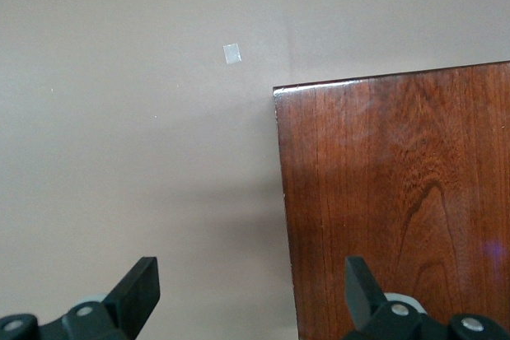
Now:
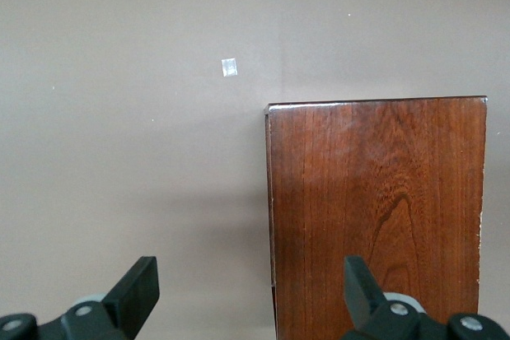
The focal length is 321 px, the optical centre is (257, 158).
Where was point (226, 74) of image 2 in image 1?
[229, 61]
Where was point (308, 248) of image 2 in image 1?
[328, 247]
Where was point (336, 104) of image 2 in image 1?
[350, 83]
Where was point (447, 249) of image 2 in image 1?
[490, 241]
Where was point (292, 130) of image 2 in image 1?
[301, 115]
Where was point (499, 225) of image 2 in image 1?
out of view
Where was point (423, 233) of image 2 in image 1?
[460, 224]
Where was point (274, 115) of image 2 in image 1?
[280, 100]
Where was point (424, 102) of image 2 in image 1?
[455, 72]
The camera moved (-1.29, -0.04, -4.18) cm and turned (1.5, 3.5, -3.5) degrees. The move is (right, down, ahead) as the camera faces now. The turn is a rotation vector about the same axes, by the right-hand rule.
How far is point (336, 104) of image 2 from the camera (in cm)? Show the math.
Same point in image 1: (350, 83)
Lens distortion: small
Corrected for the turn = (350, 83) rotated by (-1.5, -3.5, 3.5) degrees = (333, 98)
Disparity in y = 98 − 104 = -6 px, too small to triangulate
Depth by eye ≈ 36.6 cm
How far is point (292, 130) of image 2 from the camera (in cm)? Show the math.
Same point in image 1: (301, 115)
Lens distortion: small
Corrected for the turn = (301, 115) rotated by (-1.5, -3.5, 3.5) degrees = (283, 126)
Disparity in x = 283 − 292 = -9 px, too small to triangulate
Depth by eye ≈ 36.8 cm
